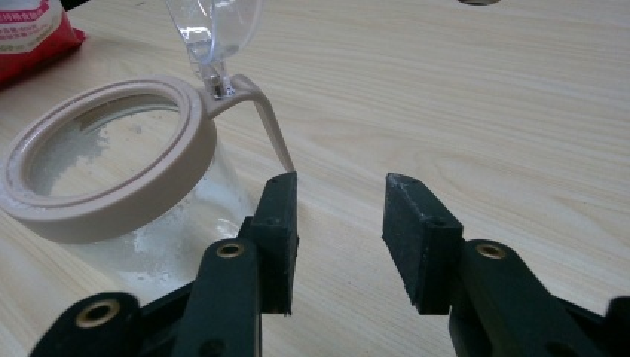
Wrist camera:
<question>Camera-to-jar at (112,195) range in inches?</question>
<answer>~4.1 inches</answer>
<question>Taking 30 inches as the threshold, is the pouch at (33,30) beyond it from the camera?</question>
<answer>No</answer>
<question>Based on this photo, what's the distance between the pouch at (33,30) and the spot at (525,64) in inches?</question>
<answer>~18.9 inches</answer>
<question>Give the 3D distance separating the spot at (387,127) and the jar at (112,195). Use inches.</question>
<answer>~7.3 inches</answer>
<question>If you stretched a string from the spot at (269,200) straight to the spot at (620,238), how long would it be in inches?</question>
<answer>~7.5 inches</answer>
